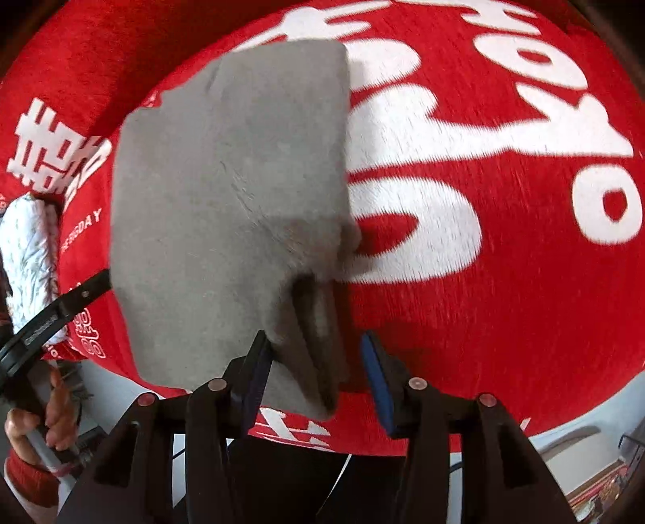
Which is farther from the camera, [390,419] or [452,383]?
[452,383]

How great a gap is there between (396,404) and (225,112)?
177 mm

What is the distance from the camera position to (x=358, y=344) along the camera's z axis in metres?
0.149

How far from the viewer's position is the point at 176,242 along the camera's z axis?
0.142 meters

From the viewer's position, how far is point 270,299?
113 mm

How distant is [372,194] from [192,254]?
0.375 ft

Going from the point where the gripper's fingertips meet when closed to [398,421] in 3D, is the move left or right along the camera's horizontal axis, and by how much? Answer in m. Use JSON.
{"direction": "right", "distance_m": 0.024}

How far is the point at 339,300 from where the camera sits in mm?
149

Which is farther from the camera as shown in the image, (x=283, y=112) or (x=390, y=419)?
(x=283, y=112)

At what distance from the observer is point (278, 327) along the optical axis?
0.111 m

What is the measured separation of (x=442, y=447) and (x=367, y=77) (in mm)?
211

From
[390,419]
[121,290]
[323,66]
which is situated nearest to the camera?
[390,419]

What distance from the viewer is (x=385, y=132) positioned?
13.6cm

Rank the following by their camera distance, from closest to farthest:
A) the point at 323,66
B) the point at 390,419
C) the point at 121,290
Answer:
the point at 390,419, the point at 323,66, the point at 121,290

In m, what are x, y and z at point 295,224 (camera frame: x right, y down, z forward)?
(-0.011, -0.023, 0.117)

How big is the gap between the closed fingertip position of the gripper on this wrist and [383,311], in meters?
0.043

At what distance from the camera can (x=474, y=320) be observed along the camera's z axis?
0.128m

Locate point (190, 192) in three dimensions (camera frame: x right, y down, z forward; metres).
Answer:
(-0.080, -0.050, 0.136)

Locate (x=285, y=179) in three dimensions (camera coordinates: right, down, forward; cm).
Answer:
(-1.6, -4.7, 12.0)

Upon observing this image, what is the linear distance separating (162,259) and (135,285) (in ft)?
0.151

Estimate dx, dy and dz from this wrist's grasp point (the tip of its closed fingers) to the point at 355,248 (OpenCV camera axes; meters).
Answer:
(0.021, -0.050, 0.009)

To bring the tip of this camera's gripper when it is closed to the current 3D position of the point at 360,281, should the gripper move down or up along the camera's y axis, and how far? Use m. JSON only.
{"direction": "up", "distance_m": 0.031}

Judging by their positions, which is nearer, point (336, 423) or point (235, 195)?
point (235, 195)

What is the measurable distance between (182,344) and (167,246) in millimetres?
69

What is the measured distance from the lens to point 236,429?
62 mm

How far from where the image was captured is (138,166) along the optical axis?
159mm
